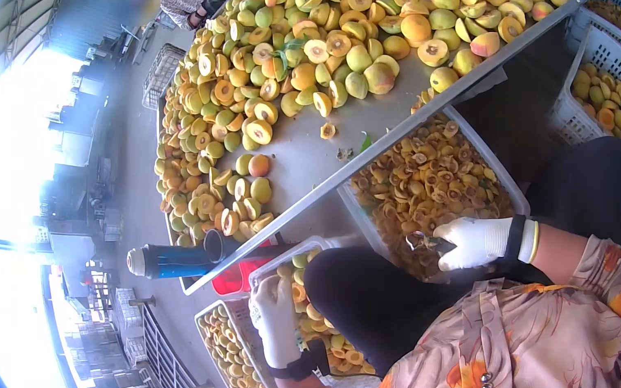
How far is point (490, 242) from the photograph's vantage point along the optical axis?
0.869 ft

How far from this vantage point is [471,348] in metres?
0.19

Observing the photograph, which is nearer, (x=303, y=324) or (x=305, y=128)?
(x=305, y=128)

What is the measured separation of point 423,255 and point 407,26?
51.2cm

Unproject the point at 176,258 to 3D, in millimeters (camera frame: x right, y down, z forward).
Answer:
(-377, 177, 616)

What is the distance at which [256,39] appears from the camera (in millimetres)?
574

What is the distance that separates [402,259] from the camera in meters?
0.58

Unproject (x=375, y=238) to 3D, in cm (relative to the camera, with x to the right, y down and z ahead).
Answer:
(16.0, 11.0, 60.5)

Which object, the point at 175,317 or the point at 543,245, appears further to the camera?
the point at 175,317

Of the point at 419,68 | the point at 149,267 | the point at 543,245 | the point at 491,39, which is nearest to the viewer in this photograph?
the point at 543,245

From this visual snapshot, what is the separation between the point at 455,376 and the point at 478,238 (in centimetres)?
18.5

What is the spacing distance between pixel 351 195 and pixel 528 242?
48.6cm

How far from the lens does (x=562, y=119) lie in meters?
0.40

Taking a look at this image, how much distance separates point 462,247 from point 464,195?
0.24m

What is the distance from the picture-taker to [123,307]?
7.862 feet

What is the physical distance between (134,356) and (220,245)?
11.536 ft

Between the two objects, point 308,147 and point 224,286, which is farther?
point 224,286

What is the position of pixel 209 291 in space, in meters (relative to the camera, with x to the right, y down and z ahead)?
(-0.677, 0.631, 1.473)

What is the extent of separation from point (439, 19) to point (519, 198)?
0.40 m

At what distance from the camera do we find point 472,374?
0.532 feet

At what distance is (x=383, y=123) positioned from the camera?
0.47 metres

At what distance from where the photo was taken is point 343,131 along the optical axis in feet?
1.73

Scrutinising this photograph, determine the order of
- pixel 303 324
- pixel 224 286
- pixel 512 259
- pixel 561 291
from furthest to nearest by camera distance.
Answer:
pixel 224 286 > pixel 303 324 > pixel 512 259 > pixel 561 291
